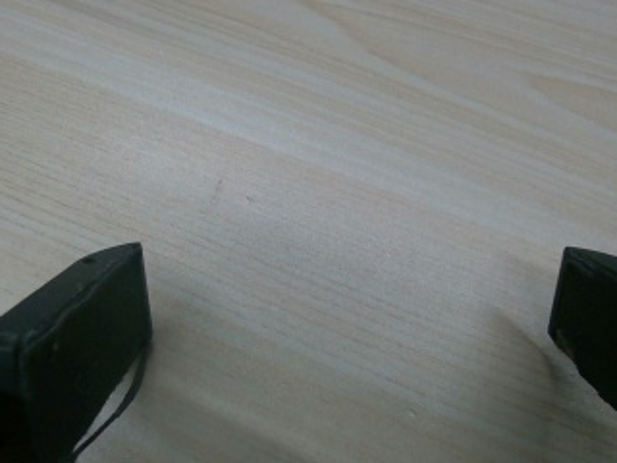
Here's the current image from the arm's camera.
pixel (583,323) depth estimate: 3.0 inches
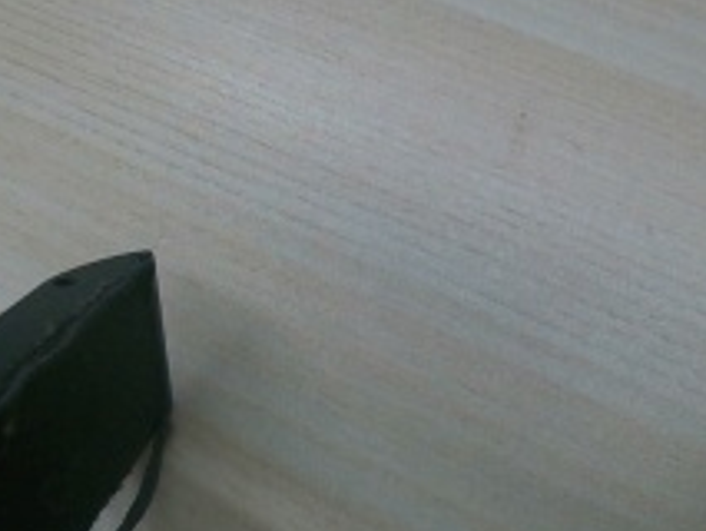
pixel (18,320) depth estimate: 2.8 inches
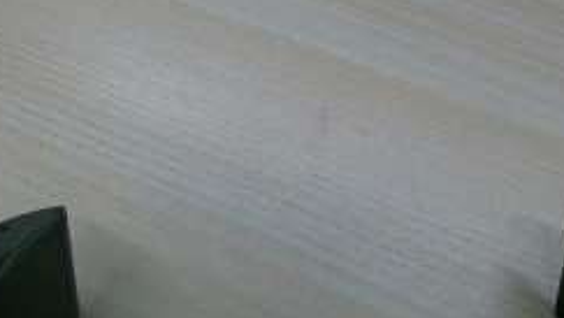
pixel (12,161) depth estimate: 4.5 inches
